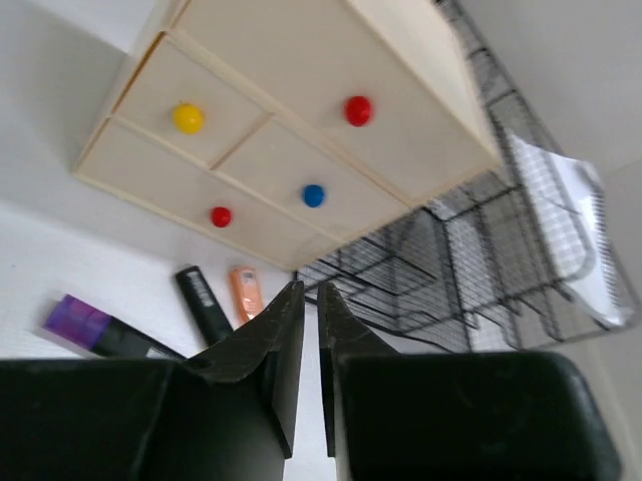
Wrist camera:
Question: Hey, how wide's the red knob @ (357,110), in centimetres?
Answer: 1.8cm.

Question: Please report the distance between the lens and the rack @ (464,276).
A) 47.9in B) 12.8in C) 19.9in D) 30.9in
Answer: D) 30.9in

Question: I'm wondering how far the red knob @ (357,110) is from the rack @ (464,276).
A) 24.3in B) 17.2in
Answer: A) 24.3in

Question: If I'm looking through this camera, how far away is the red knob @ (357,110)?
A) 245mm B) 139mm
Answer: A) 245mm

